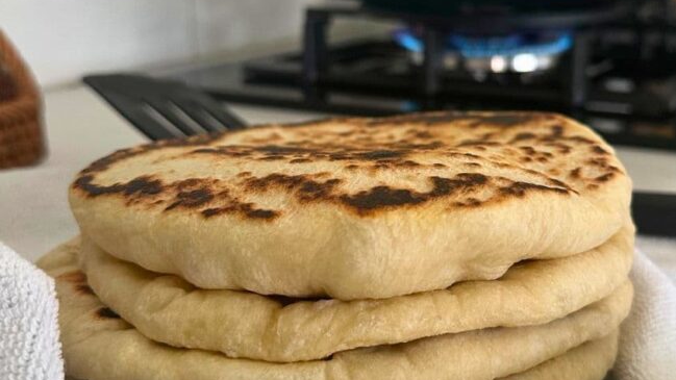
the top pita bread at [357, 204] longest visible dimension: 18 cm
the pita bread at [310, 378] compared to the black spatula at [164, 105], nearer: the pita bread
